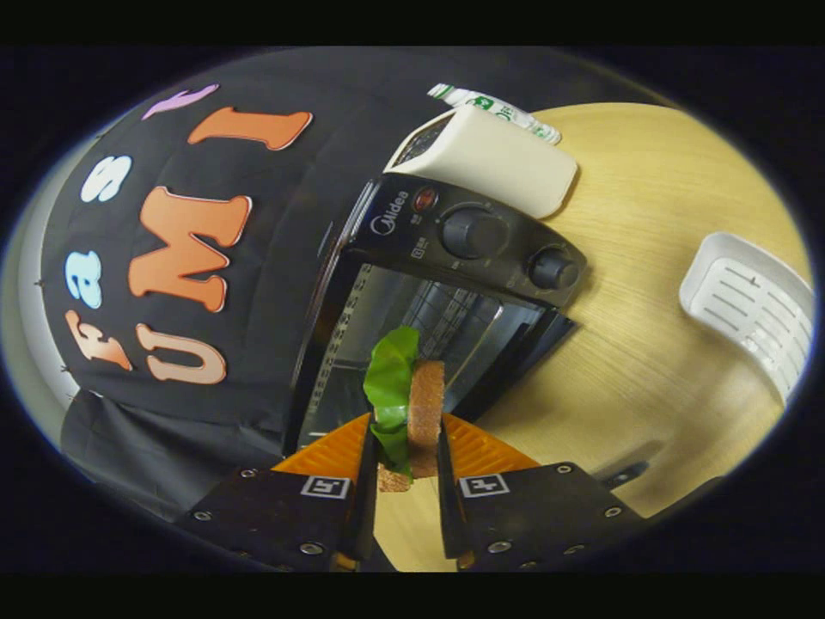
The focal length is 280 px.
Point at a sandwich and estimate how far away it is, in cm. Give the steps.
Location: (408, 432)
Edge pixels: (374, 409), (442, 409)
Apparent size = 442 - 374 = 68 px
True size ≈ 3.1 cm
Depth = focal length * true size / apparent size = 280 * 3.1 / 68 = 12.8 cm
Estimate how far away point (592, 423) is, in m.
0.167
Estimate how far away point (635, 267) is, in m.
0.158
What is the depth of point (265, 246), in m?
0.608
